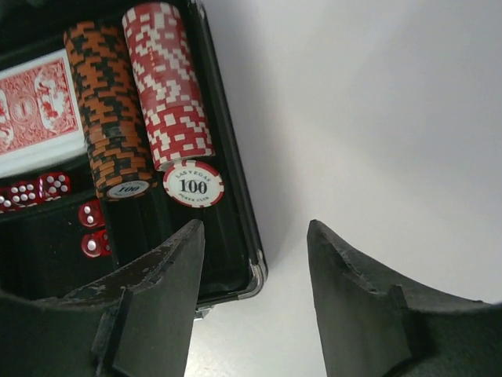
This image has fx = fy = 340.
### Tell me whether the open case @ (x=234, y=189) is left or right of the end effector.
That's left.

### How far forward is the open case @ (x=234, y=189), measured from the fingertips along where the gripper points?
Estimated 0.055 metres.

